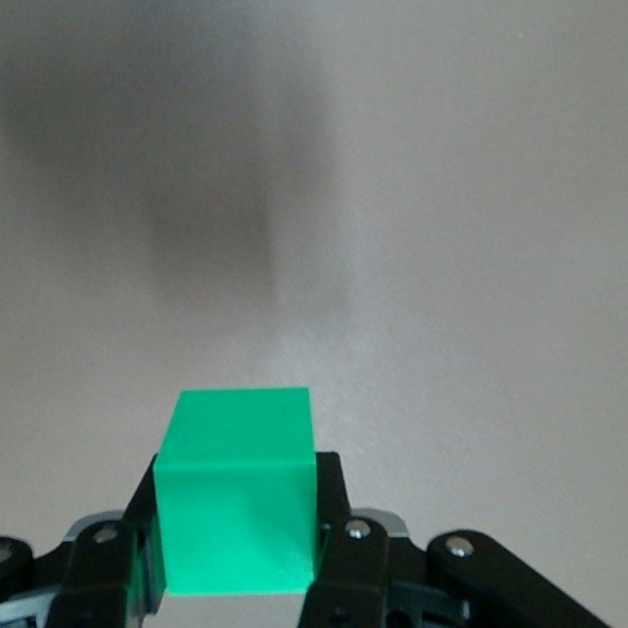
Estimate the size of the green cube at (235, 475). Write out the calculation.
Physical size: about 5.0 cm
Opposite edges: (233, 389), (238, 595)
Size in the image = sqrt((238 - 233)^2 + (595 - 389)^2) = 206 px
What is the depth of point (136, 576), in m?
0.11
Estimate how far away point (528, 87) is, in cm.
25.6
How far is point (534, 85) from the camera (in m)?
0.26
